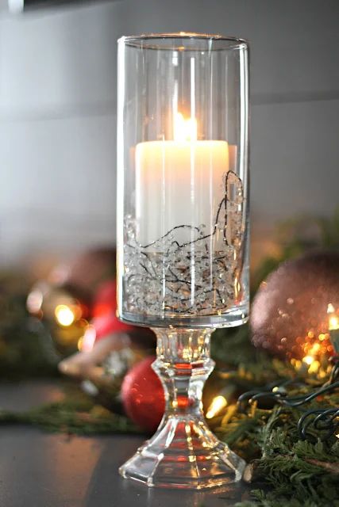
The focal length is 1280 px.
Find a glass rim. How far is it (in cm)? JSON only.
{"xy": [179, 36], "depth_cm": 81.9}
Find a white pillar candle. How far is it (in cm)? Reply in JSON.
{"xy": [178, 185], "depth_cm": 80.7}
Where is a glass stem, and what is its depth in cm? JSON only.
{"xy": [183, 370], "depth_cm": 82.9}
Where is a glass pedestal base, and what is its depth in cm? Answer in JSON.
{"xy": [183, 422], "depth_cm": 84.3}
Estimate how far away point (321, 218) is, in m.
1.09
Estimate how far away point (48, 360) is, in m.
1.17
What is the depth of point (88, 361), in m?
1.00
